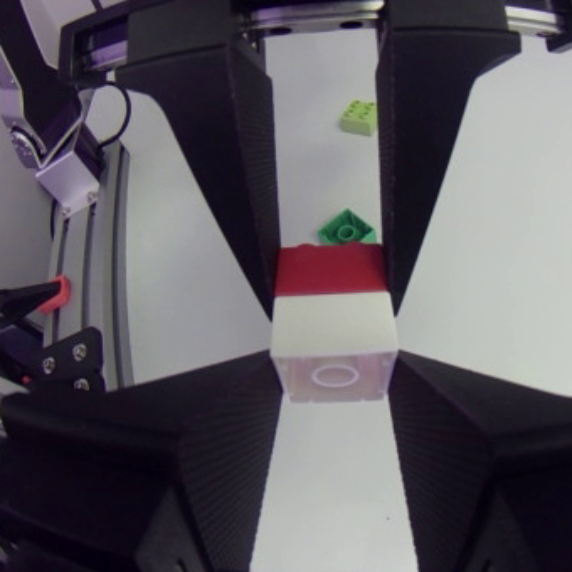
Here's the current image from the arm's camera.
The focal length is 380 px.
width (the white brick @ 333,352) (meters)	0.034
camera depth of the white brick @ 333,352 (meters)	0.099
